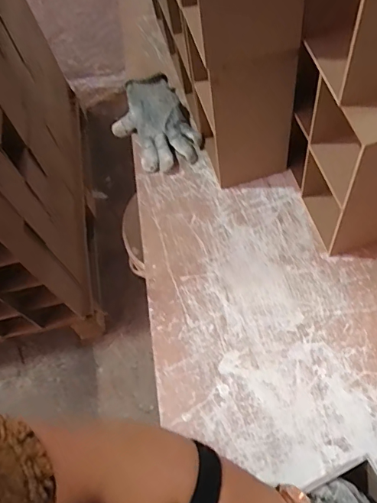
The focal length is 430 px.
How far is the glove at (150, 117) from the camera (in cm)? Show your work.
Edges: (126, 82), (174, 167)
Actual size ≈ 16.0 cm
Size in the image = sqrt((174 - 126)^2 + (167 - 82)^2) = 98 px
Distance from the camera = focal length * actual size / size in the image = 430 * 16.0 / 98 = 70.2 cm
